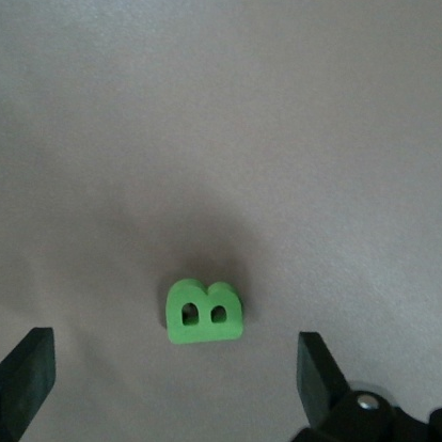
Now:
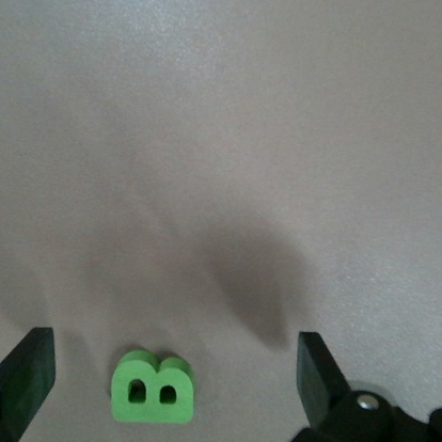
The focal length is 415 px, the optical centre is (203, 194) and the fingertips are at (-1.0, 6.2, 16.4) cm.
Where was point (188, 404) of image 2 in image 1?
[237, 321]
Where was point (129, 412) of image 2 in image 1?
[184, 334]
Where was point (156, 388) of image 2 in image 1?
[207, 309]
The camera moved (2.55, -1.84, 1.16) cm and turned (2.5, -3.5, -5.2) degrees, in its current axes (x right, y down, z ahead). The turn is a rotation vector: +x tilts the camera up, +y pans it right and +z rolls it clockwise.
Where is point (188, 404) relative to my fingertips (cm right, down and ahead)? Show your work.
Match in image 1: (237, 321)
Lens distortion: small
Corrected for the turn = (237, 321) rotated by (-2.5, 3.5, 5.2) degrees = (251, 346)
Shift in x = 251 - 188 = 63 px
Pixels from centre = 251 - 203 = 48 px
Depth = (focal length * move right - pixels from centre * move ahead) / shift = (415 * 2.55 - 48 * 1.16) / 63 = (1058.25 - 55.68) / 63 = 1002.57 / 63 = 15.9 cm
Right of the camera = (x - centre x) * depth / focal length = (188 - 203) * 15.9 / 415 = -0.6 cm
Down from the camera = (y - centre y) * depth / focal length = (404 - 194) * 15.9 / 415 = 8.0 cm
From the fingertips = (right, down, depth) - fingertips = (-0.6, 8.0, 15.9) - (-1.0, 6.2, 16.4) = (0.4, 1.8, -0.5) cm
Is that point where the fingertips would close? no
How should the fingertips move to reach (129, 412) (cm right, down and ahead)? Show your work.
Match in image 1: (184, 334)
Lens distortion: small
Corrected for the turn = (184, 334) rotated by (-2.5, 3.5, 5.2) degrees = (196, 353)
Shift in x = 196 - 129 = 67 px
Pixels from centre = 196 - 203 = -7 px
Depth = (focal length * move right - pixels from centre * move ahead) / shift = (415 * 2.55 - (-7) * 1.16) / 67 = (1058.25 - (-8.12)) / 67 = 1066.37 / 67 = 15.9 cm
Right of the camera = (x - centre x) * depth / focal length = (129 - 203) * 15.9 / 415 = -2.8 cm
Down from the camera = (y - centre y) * depth / focal length = (412 - 194) * 15.9 / 415 = 8.4 cm
From the fingertips = (right, down, depth) - fingertips = (-2.8, 8.4, 15.9) - (-1.0, 6.2, 16.4) = (-1.8, 2.2, -0.5) cm
Is that point where the fingertips would close? no
